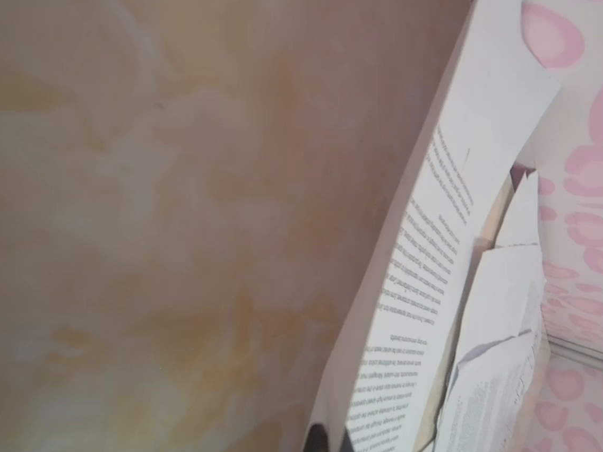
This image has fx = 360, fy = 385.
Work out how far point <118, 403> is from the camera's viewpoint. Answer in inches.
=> 3.4 in
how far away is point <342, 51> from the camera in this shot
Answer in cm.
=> 11.7 cm
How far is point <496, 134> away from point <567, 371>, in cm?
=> 79.7 cm
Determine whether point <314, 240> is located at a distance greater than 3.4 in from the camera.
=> yes
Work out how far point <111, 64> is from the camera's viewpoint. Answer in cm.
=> 7.4 cm
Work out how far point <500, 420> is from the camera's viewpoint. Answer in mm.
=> 458 mm
